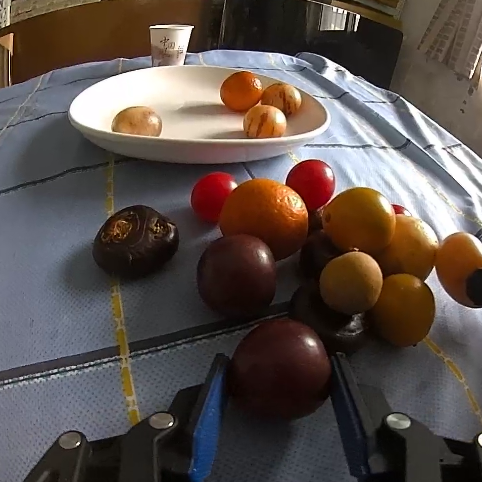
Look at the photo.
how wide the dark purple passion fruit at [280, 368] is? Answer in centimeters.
Maybe 3.7 centimeters.

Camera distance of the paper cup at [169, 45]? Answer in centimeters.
Close to 35.6 centimeters.

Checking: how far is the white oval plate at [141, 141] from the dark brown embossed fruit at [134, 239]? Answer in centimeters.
7.9 centimeters

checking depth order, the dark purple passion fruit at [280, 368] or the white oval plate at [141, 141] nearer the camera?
The dark purple passion fruit, by the look of it.

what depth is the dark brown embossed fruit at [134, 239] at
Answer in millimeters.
145 millimeters from the camera.

